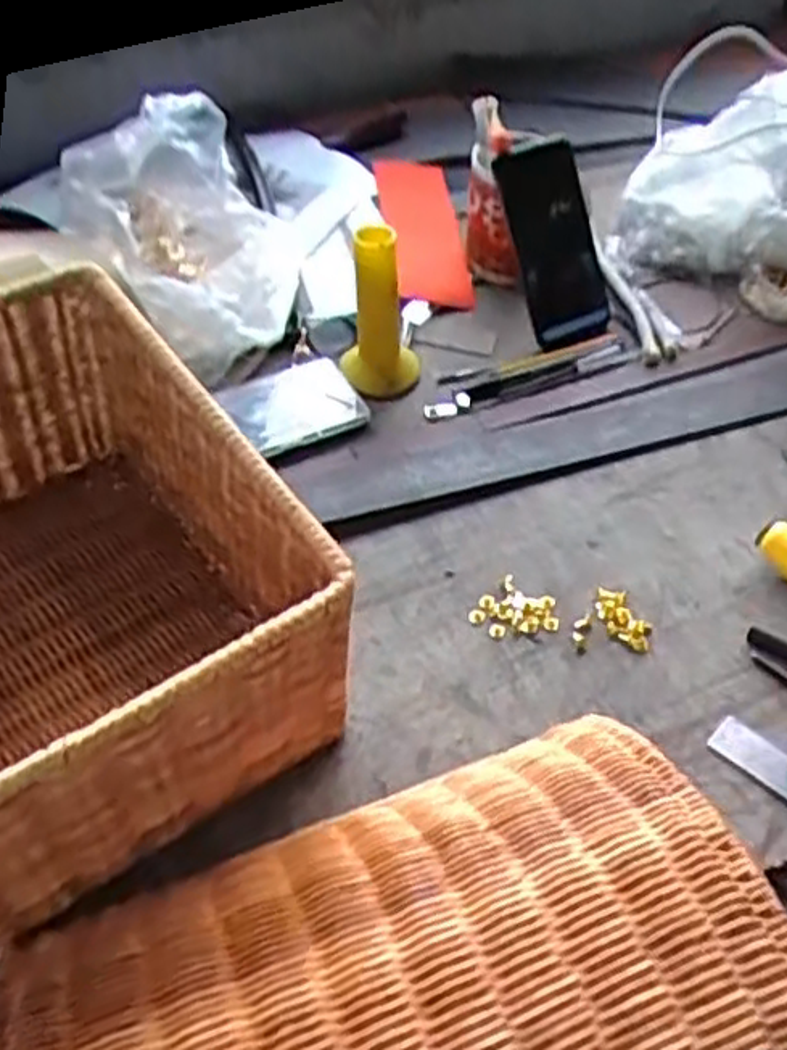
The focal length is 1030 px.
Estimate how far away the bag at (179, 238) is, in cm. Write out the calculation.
Endpoints: (118, 126), (268, 349)
Actual span: about 20.5 cm
Span in pixels = sqrt((268 - 118)^2 + (349 - 126)^2) = 269 px
Distance = focal length * actual span / span in pixels = 1030 * 20.5 / 269 = 78.5 cm
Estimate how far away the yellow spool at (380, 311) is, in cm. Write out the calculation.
Endpoints: (358, 228), (389, 399)
Actual span: about 12.5 cm
Span in pixels = sqrt((389 - 358)^2 + (399 - 228)^2) = 174 px
Distance = focal length * actual span / span in pixels = 1030 * 12.5 / 174 = 74.0 cm
